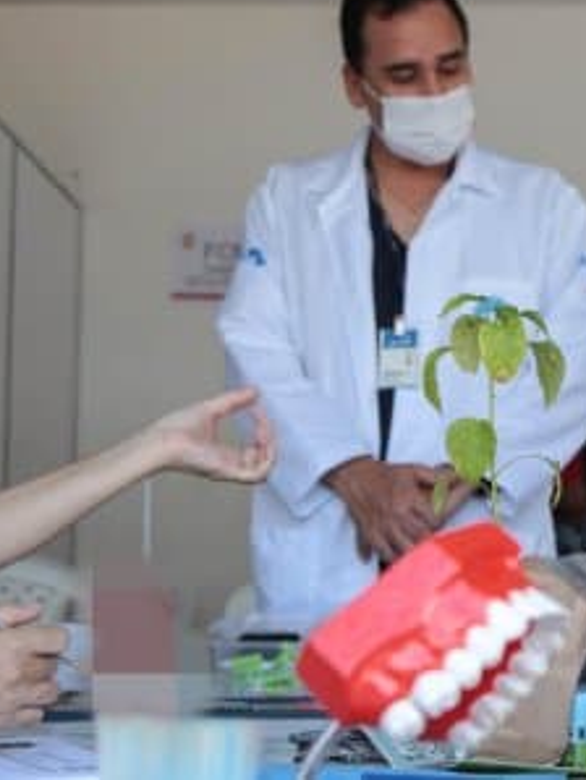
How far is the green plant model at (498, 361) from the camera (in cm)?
131.0
